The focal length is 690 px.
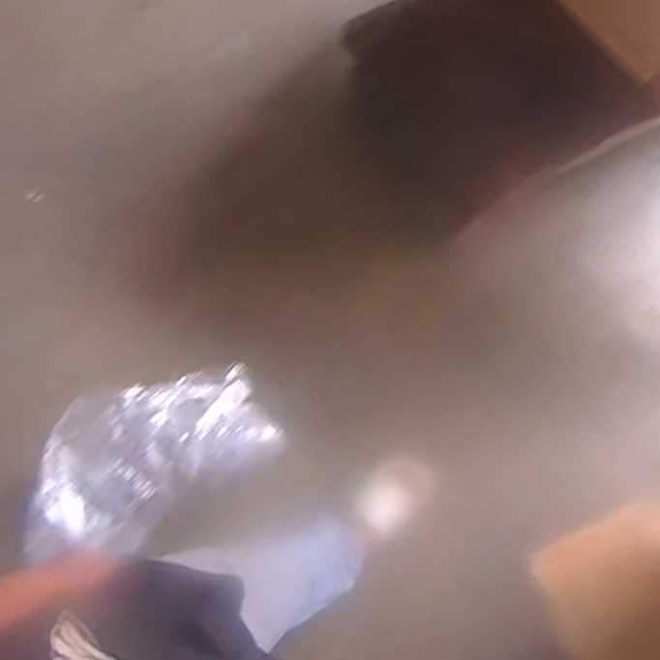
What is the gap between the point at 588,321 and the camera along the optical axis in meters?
1.700

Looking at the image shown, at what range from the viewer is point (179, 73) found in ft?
7.674

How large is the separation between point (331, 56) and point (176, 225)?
61.7 centimetres

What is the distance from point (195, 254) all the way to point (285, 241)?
233 mm

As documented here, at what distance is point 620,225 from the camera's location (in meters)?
1.746

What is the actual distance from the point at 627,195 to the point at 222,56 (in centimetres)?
138.8

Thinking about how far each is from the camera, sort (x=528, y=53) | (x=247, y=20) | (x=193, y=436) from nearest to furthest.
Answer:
(x=193, y=436) → (x=528, y=53) → (x=247, y=20)

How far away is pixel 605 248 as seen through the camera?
172.3 centimetres

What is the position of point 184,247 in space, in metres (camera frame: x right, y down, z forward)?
(-0.380, -0.216, 1.788)

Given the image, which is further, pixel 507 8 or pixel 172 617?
pixel 507 8

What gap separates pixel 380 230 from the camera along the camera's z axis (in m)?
1.759

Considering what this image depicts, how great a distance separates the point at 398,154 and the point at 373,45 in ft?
1.046

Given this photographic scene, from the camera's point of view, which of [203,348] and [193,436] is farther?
[203,348]

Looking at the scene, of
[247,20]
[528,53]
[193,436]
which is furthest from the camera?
[247,20]

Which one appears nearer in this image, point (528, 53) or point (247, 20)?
point (528, 53)

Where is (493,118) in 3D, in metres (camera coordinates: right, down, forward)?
(0.414, -0.537, 1.743)

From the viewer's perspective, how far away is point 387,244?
1.748m

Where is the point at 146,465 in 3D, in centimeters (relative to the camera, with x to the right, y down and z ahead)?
(-40.4, 29.7, 151.0)

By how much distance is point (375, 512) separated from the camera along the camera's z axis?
1664mm

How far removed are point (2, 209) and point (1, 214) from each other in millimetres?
22

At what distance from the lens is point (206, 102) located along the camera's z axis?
2.386 m

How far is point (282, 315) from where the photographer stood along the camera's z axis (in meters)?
1.744

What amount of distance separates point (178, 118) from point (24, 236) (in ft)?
2.557
